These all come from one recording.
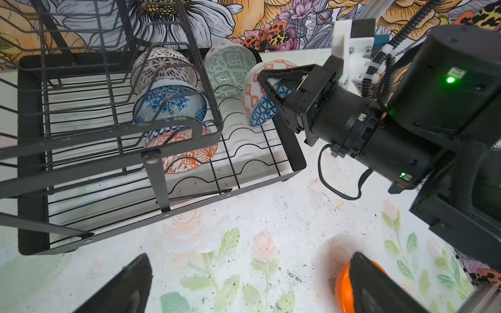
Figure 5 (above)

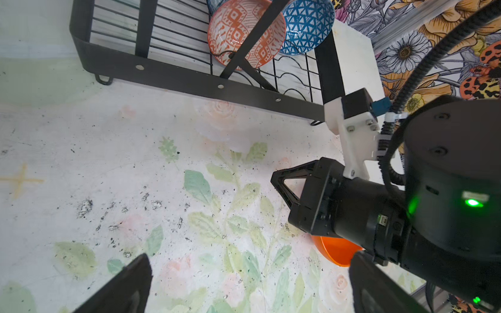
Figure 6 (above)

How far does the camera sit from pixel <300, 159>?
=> It's about 395 millimeters away.
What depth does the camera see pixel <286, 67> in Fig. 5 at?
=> Looks like 286 millimeters.
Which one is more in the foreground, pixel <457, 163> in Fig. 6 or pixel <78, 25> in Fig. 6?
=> Pixel <457, 163> in Fig. 6, by the look of it.
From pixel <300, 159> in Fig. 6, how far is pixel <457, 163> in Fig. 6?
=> I'd say 302 millimeters.
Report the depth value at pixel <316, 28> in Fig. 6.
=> 395 millimeters or so.
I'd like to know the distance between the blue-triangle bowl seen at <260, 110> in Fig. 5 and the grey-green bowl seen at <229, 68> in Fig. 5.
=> 211 millimeters or so.
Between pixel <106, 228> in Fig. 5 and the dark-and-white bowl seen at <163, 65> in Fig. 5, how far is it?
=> Looks like 253 millimeters.
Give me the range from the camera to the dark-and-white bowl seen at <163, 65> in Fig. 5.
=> Its depth is about 320 millimeters.
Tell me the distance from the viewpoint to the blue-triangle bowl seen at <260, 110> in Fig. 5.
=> Roughly 295 millimeters from the viewpoint.
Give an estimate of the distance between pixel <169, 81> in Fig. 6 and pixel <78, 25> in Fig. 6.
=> About 92 millimeters, straight-line.
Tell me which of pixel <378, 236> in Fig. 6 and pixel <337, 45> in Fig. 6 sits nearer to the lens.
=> Pixel <378, 236> in Fig. 6 is in front.
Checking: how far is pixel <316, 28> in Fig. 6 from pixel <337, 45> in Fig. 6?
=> Estimated: 208 millimeters.
